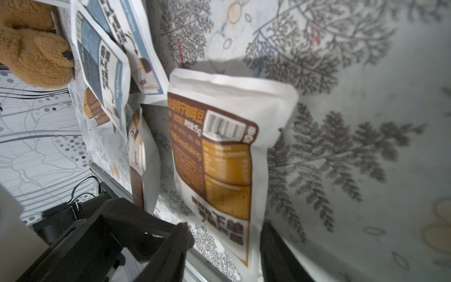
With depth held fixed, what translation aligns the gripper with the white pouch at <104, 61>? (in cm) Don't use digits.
left eleven centimetres / up eight centimetres
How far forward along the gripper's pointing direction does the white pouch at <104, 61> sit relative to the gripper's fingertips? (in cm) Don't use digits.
ten centimetres
